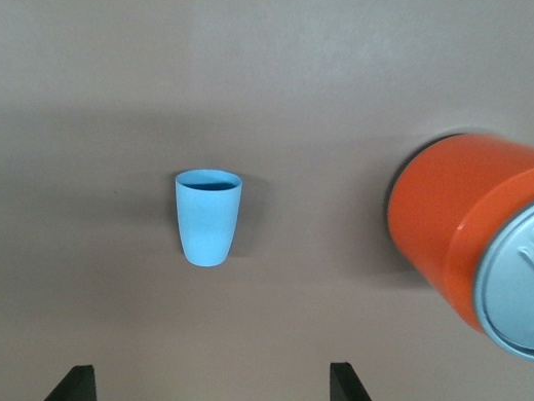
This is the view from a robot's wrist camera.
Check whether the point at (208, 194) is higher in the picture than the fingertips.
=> Yes.
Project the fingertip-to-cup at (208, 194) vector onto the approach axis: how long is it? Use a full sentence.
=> Along the gripper's pointing direction, the cup at (208, 194) lies ahead of the fingertips by 29.2 cm.
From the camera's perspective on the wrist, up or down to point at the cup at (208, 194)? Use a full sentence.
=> To face the cup at (208, 194) head-on, the arm should shift in its camera frame up.
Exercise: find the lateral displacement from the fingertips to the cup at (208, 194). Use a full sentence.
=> Compared with the fingertips, the cup at (208, 194) sits off to the side by 2.1 cm left.
